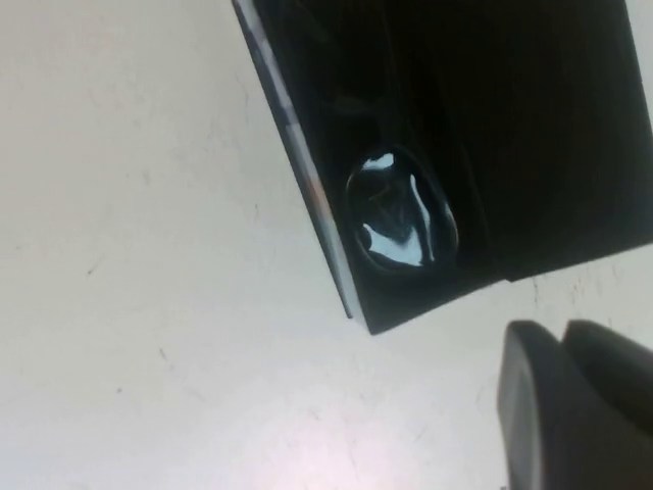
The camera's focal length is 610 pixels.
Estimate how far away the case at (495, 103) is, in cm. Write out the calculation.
Actual size ≈ 14.1 cm
Edges: (293, 171), (635, 57)
Size in the image = √((635 − 293)² + (171 − 57)²) = 360 px
Depth = focal length × actual size / size in the image = 610 × 14.1 / 360 = 23.9 cm
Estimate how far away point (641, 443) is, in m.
0.08
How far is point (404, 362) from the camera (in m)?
0.30
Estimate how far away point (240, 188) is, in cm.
26.5
